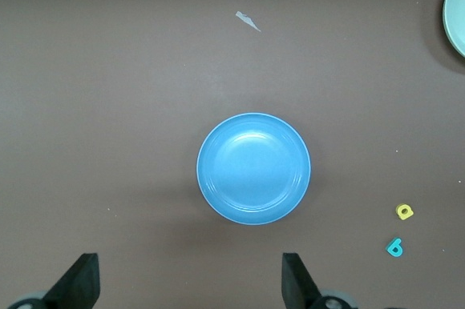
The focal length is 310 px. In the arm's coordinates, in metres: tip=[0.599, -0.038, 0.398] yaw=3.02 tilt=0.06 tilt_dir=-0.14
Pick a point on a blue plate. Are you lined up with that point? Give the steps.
Blue plate: pixel (253, 169)
Going straight down, the gripper lands at: (218, 158)
Gap right in the image ≈ 0.063 m
Gap up in the image ≈ -0.022 m
Image right, in the arm's axes = (cos(yaw), sin(yaw)) = (cos(3.02), sin(3.02)) = (-0.993, 0.121)
Image up, in the arm's axes = (-sin(yaw), cos(yaw)) = (-0.121, -0.993)
Move = gap right × image right + gap up × image up = 0.063 × (-0.993, 0.121) + (-0.022) × (-0.121, -0.993) = (-0.060, 0.029) m
New position = tip + move = (0.599, -0.038) + (-0.060, 0.029) = (0.539, -0.009) m
Distance to move = √((-0.060)² + 0.029²) = 0.067 m
Lined up (within 0.02 m)? 0.067 ≥ 0.02, so no
